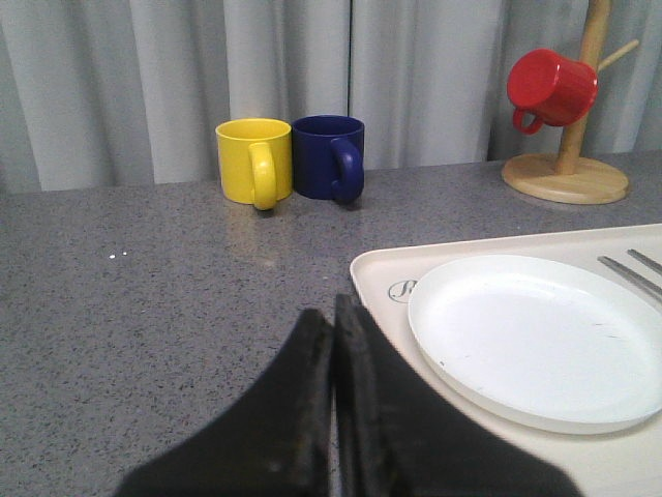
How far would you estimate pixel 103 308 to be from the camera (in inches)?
16.64

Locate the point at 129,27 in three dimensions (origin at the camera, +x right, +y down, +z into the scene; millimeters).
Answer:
(-237, -232, 599)

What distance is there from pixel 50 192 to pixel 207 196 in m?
0.20

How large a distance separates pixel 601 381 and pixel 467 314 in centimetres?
10.3

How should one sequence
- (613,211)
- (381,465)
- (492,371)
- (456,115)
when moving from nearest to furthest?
(381,465), (492,371), (613,211), (456,115)

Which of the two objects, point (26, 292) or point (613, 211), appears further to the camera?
point (613, 211)

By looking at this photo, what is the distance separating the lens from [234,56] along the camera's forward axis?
615 millimetres

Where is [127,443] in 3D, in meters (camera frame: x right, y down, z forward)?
(-0.120, 0.128, 0.302)

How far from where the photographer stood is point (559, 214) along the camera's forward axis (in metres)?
0.57

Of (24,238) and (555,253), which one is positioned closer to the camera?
(555,253)

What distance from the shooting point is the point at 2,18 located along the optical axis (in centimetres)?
54.8

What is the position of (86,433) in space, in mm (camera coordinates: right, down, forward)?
(-148, 125, 309)

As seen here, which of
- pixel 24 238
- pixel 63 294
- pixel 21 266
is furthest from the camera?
pixel 24 238

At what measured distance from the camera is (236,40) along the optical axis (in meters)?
0.61

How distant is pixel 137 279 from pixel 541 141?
572 mm

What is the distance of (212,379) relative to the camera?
0.35 meters

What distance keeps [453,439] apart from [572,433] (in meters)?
0.28

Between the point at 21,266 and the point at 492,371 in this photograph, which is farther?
the point at 21,266

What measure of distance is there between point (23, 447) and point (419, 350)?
25.8 cm

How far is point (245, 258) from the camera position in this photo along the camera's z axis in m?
0.49

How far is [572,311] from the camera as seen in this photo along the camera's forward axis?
1.332 ft

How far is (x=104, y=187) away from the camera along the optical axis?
2.147 feet

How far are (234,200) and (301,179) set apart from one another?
0.278 feet
